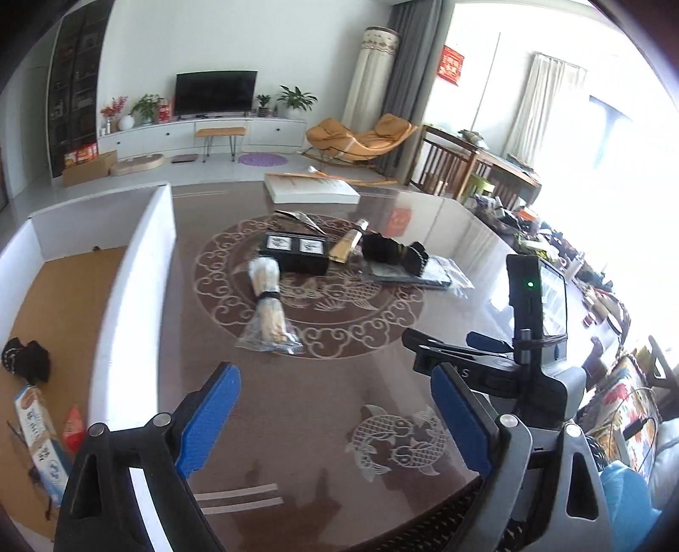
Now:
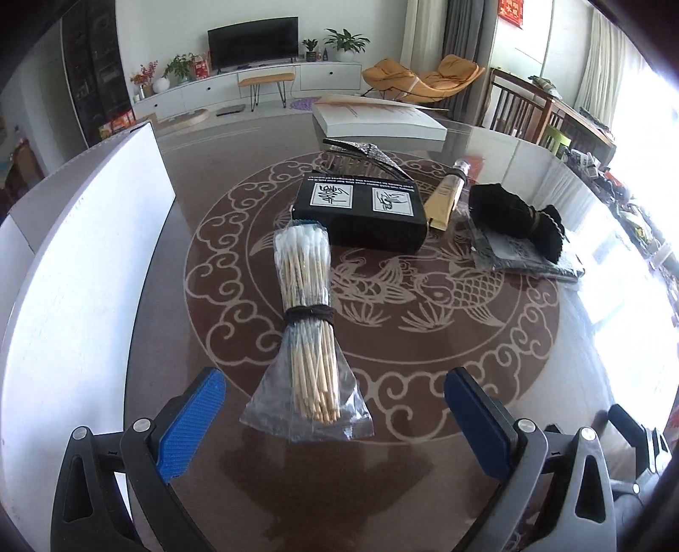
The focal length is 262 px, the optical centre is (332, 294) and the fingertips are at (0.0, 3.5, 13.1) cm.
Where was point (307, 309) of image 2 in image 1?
[268, 293]
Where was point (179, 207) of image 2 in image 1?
[180, 242]
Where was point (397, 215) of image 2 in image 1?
[314, 254]
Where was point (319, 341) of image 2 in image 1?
[274, 305]
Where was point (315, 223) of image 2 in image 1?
[270, 257]
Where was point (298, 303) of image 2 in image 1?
[264, 290]
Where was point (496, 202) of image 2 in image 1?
[375, 244]
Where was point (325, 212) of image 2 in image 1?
[275, 252]
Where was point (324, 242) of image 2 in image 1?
[276, 265]
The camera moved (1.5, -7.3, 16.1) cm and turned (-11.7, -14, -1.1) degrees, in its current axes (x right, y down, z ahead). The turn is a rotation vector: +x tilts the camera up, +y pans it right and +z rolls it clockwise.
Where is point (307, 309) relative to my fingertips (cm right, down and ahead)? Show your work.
In image 1: (268, 293)
Lens distortion: small
With the camera's turn undone = (268, 293) rotated by (11.7, 14, 1.1) degrees = (333, 239)
Shift in y = 239 - 309 = -70 px
Pixels from centre = 239 - 294 = -55 px
Depth = (focal length * move down - pixels from centre * move ahead) / shift = (262 * (-7.3) - (-55) * 16.1) / (-70) = (-1912.6 - (-885.5)) / (-70) = -1027.1 / (-70) = 14.7 cm
Right of the camera = (x - centre x) * depth / focal length = (307 - 332) * 14.7 / 262 = -1.4 cm
Down from the camera = (y - centre y) * depth / focal length = (309 - 294) * 14.7 / 262 = 0.8 cm
From the fingertips = (right, down, depth) - fingertips = (-1.4, 0.8, 14.7) - (0.0, 3.5, 13.1) = (-1.4, -2.7, 1.6) cm
Between the fingers? no
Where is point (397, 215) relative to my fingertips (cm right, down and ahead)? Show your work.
In image 1: (314, 254)
Lens distortion: too large to triangulate
Depth by eye ~ 18.6 cm
Right of the camera ~ 4.9 cm
Down from the camera ~ -5.9 cm
From the fingertips = (right, down, depth) - fingertips = (4.9, -5.9, 18.6) - (0.0, 3.5, 13.1) = (4.9, -9.4, 5.5) cm
Between the fingers? no
